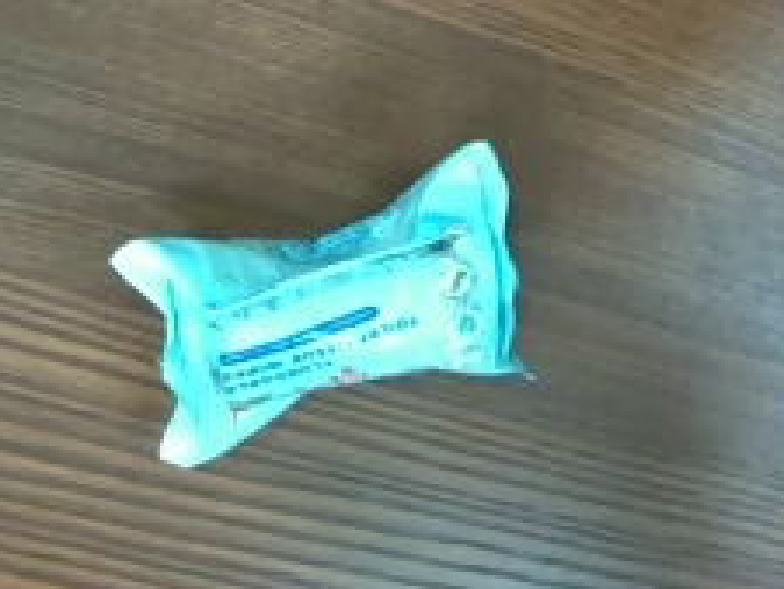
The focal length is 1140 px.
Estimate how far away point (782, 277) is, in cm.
42.7
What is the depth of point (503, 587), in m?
0.411
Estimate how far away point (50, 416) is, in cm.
36.0
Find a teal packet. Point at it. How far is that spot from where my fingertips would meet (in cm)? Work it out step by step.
Where the fingertips would meet: at (322, 528), depth ~ 9.5 cm
Teal packet: at (371, 301), depth ~ 33.6 cm
Ahead = object depth - fingertip depth = 33.6 - 9.5 = 24.1 cm
Right of the fingertips ~ 1.2 cm
Down from the fingertips ~ 1.7 cm
Distance = sqrt(ahead**2 + right**2 + down**2) = sqrt(24.1**2 + 1.2**2 + 1.7**2) = 24.2 cm
